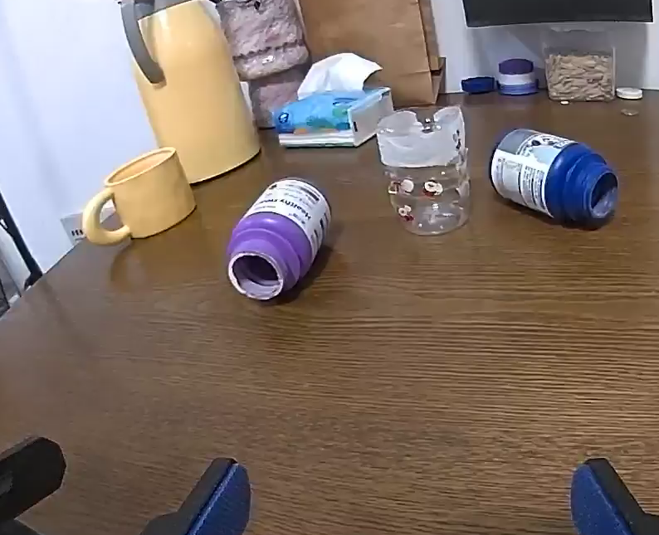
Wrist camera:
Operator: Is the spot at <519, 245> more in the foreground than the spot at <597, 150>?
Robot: Yes.
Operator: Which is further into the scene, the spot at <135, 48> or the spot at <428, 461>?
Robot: The spot at <135, 48>, it's more distant.
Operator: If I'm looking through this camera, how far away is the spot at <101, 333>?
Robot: I'd say 42.1 centimeters.
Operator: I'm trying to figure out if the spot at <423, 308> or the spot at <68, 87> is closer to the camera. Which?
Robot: That's the spot at <423, 308>.
